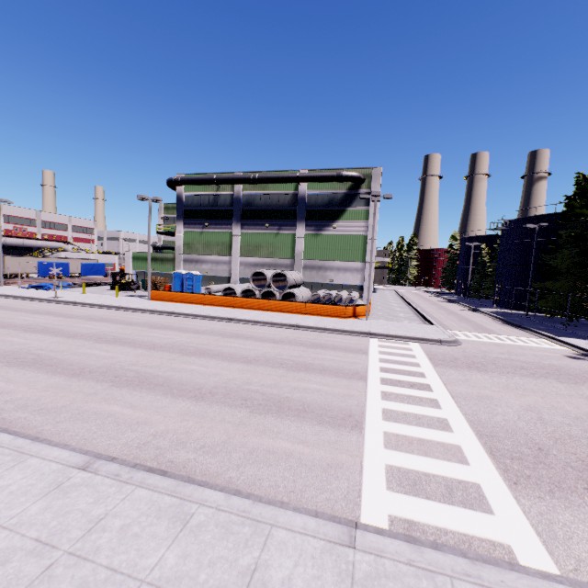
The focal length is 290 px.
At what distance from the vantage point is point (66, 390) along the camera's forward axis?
926 centimetres

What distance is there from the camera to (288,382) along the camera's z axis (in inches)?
427

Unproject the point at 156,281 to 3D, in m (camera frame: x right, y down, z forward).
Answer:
(-17.61, -1.59, 37.69)

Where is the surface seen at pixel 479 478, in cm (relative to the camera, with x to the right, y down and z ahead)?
(393, 391, 624)

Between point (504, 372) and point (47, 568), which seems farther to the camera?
point (504, 372)

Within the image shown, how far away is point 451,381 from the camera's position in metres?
11.8

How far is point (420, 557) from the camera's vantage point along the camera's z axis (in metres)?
4.12

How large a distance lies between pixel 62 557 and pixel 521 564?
645cm

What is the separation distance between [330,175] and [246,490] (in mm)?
30334

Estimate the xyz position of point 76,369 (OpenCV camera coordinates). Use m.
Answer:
(-8.15, 2.84, 11.02)

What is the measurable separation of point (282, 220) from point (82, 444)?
3035cm

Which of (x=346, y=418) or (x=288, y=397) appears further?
(x=288, y=397)

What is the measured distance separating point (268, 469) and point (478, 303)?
49795mm

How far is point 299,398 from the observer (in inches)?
378

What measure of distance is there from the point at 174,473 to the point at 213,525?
68.6 inches

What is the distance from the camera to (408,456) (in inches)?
270

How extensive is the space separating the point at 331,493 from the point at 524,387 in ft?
34.0

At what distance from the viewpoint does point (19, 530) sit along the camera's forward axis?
4234 millimetres

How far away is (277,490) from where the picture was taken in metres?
5.61

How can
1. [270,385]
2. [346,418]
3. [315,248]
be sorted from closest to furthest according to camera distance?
[346,418], [270,385], [315,248]

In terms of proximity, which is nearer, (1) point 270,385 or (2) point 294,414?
(2) point 294,414

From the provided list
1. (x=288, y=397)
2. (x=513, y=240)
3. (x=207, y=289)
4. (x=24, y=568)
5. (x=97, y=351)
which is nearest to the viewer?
(x=24, y=568)

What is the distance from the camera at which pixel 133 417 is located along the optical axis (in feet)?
26.0
